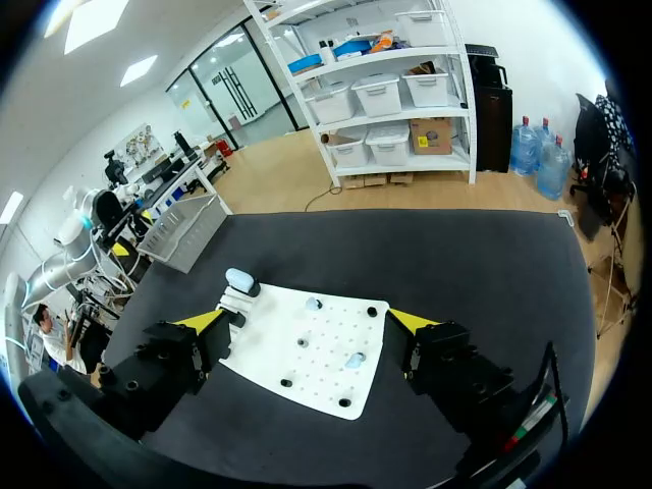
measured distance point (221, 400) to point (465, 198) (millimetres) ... 1645
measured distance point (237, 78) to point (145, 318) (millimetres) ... 4080
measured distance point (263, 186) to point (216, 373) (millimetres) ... 2370
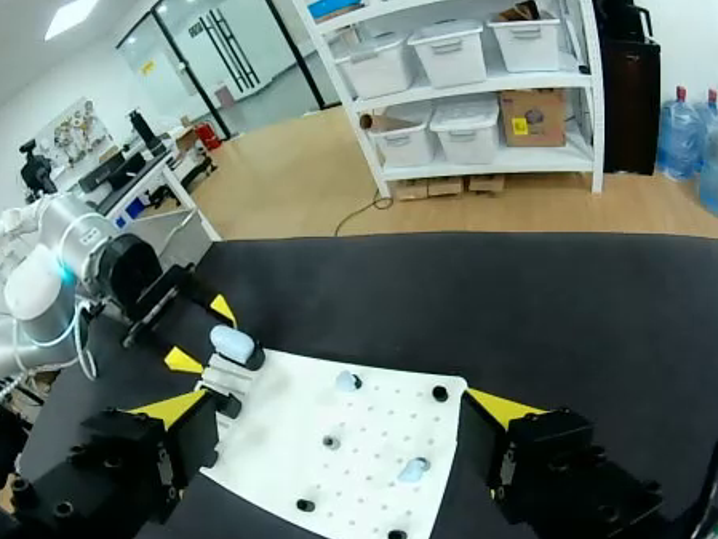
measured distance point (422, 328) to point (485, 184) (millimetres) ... 1472
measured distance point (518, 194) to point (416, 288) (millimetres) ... 1424
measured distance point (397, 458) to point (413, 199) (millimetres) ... 1660
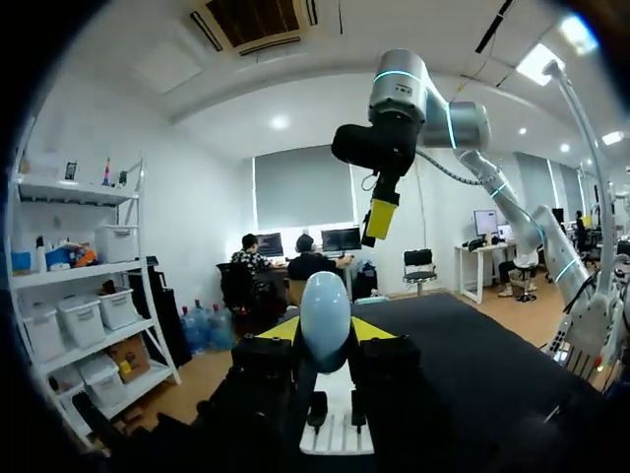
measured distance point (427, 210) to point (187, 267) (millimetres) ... 3327
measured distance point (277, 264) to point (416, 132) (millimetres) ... 2491
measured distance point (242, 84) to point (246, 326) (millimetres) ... 2567
